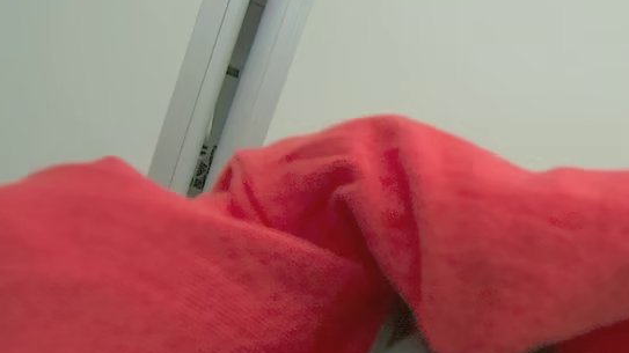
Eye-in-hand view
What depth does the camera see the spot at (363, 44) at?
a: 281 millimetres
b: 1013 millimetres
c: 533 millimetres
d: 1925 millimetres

c

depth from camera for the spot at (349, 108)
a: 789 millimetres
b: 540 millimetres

b

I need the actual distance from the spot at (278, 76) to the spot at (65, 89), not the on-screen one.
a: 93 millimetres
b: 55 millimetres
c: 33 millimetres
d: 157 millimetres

d

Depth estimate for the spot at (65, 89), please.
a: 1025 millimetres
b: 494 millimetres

b

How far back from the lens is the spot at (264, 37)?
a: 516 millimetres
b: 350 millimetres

a

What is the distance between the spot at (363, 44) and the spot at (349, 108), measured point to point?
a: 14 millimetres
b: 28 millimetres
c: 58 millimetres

c

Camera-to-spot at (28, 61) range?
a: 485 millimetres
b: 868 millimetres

a

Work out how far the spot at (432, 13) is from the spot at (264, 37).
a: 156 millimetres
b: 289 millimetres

a

